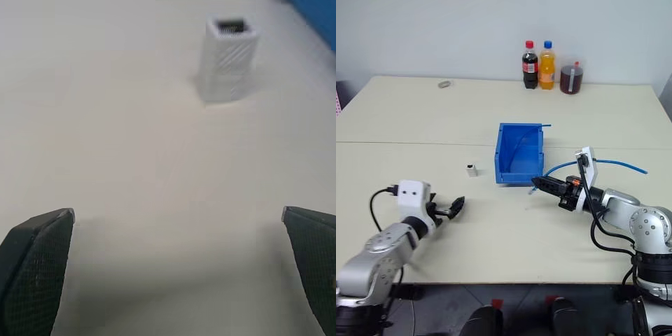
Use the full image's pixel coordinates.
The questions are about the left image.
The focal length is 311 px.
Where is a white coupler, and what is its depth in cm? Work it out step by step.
Pixel: (226, 49)
Edge pixels: (201, 56), (250, 64)
Size in the image = sqrt((250 - 201)**2 + (64 - 56)**2) = 50 px
Real size ~ 2.4 cm
Distance from the camera = focal length * real size / size in the image = 311 * 2.4 / 50 = 14.9 cm
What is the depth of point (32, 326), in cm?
6.8
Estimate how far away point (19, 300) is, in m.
0.063
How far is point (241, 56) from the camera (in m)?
0.144
